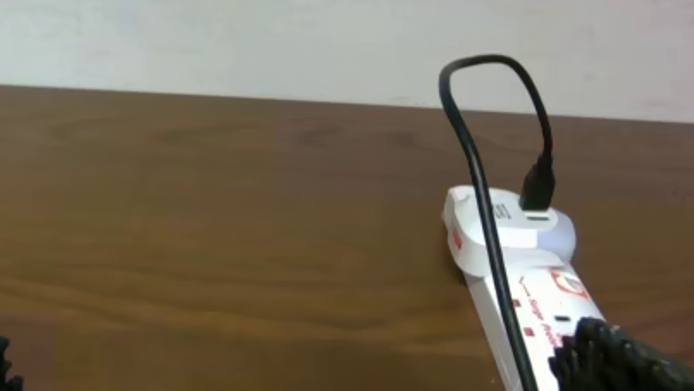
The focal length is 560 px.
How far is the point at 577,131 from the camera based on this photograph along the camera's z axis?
0.604 metres

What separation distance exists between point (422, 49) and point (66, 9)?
1.228ft

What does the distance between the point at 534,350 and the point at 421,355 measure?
58 millimetres

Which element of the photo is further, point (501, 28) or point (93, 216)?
point (501, 28)

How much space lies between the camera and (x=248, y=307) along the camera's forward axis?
335 mm

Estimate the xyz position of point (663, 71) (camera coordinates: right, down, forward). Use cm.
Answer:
(32.4, -12.9, 61.9)

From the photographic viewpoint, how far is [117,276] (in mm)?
343

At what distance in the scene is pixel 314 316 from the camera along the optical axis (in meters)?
0.336

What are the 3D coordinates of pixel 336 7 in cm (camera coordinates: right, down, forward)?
(-1.2, -19.0, 56.3)

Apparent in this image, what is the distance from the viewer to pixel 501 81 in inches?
24.38

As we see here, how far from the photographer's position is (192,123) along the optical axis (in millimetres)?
539

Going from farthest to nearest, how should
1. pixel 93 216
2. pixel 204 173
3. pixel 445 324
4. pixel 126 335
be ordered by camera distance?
pixel 204 173 > pixel 93 216 > pixel 445 324 > pixel 126 335

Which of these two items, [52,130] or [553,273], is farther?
[52,130]

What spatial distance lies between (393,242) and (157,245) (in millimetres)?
166

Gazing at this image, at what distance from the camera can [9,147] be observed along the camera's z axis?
466 millimetres

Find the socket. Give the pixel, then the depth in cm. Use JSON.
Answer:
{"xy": [534, 321], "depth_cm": 32.1}

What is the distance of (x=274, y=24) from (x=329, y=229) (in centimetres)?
26.2

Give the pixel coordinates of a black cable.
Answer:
(493,250)

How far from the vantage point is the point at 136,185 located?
0.435 meters
